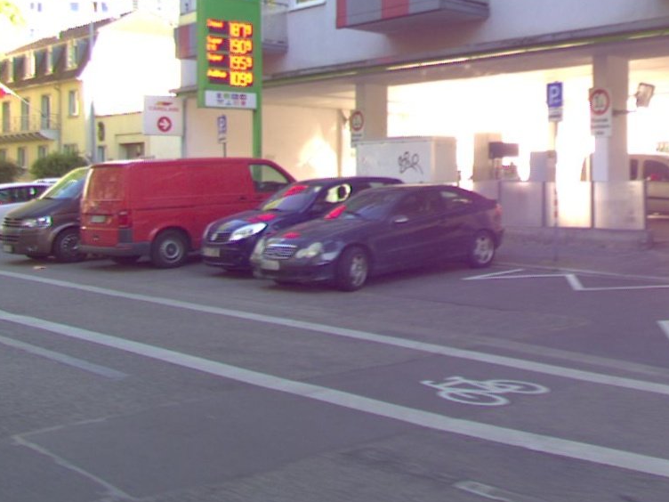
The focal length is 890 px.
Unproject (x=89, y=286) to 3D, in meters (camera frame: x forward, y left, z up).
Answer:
(14.62, 3.58, -0.47)

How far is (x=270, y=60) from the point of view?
24.8 m

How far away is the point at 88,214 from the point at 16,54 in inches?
2210

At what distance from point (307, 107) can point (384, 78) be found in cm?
930

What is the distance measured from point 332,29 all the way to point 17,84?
48939 mm

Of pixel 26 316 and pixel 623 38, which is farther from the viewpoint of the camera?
pixel 623 38

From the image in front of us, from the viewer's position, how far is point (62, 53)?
61.8 metres

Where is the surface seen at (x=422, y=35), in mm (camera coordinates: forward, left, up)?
(19827, -1947, 4718)

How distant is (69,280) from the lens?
15560mm

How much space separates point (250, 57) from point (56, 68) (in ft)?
145

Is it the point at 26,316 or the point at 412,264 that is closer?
the point at 26,316

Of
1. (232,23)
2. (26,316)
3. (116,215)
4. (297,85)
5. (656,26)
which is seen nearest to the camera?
(26,316)

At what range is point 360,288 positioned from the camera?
42.0 ft

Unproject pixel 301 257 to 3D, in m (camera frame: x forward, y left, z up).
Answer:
(12.56, 0.41, -0.08)

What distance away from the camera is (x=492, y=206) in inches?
570

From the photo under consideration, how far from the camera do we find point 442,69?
20.1m

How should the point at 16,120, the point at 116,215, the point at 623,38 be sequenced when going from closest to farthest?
the point at 623,38 < the point at 116,215 < the point at 16,120

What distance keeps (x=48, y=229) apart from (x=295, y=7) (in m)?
8.94

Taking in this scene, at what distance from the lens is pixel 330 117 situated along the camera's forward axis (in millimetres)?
31754

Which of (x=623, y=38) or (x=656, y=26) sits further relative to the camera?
(x=623, y=38)

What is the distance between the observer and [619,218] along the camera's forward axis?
16.0m

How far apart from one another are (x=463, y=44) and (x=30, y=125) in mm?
51594

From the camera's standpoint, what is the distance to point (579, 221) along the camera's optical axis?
1671cm
